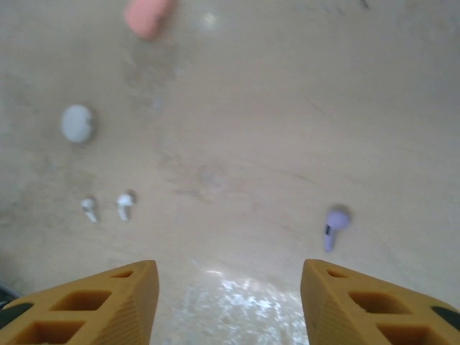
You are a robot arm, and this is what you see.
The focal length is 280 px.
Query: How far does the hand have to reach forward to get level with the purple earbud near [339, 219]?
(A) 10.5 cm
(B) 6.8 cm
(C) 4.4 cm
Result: (A) 10.5 cm
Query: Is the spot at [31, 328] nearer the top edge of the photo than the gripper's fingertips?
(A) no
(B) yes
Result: (A) no
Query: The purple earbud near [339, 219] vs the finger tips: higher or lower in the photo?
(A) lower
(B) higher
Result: (B) higher
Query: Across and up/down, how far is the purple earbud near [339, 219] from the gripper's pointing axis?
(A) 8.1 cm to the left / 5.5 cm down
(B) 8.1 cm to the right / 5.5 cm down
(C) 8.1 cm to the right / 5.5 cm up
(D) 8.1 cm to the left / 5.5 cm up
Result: (B) 8.1 cm to the right / 5.5 cm down
